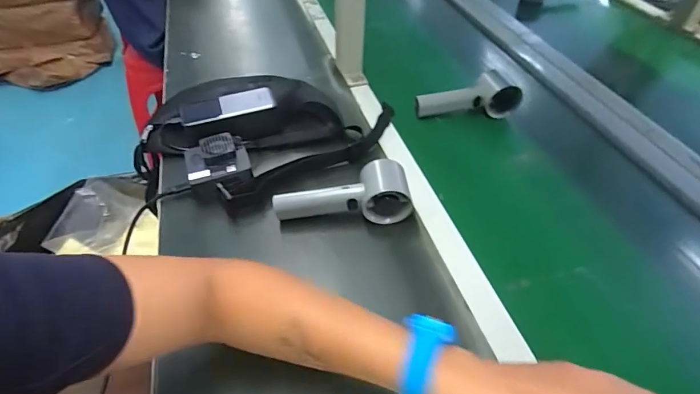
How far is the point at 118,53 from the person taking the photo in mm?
2147

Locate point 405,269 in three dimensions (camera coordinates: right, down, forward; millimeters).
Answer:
(66, 86, 472)

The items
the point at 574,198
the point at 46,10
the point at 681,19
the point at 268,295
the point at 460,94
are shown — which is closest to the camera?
the point at 268,295

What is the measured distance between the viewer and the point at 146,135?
0.570 metres

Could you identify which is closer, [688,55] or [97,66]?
[688,55]

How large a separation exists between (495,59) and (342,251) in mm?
614

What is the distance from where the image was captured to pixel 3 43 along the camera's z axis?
6.491 feet

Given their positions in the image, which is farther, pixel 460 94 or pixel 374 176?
pixel 460 94

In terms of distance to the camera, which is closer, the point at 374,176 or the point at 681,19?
the point at 374,176

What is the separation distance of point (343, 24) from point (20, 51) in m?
2.168

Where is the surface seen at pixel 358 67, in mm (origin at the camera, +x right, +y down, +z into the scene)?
(15, -228, 699)

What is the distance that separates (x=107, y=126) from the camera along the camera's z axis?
2.072m

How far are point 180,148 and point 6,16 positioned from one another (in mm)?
2136

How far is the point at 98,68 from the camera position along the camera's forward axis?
2.108m

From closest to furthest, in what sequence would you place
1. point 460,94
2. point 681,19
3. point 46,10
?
point 460,94 < point 681,19 < point 46,10

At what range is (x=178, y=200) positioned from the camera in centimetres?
52.4

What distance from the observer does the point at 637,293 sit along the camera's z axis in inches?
18.42

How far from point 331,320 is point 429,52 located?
825 mm

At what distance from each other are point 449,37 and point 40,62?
2128mm

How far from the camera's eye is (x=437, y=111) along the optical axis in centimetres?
61.1

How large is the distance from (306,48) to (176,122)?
1.479 feet

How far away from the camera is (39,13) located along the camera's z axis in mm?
1942

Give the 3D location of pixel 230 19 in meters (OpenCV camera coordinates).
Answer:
(-0.290, -0.433, 0.970)
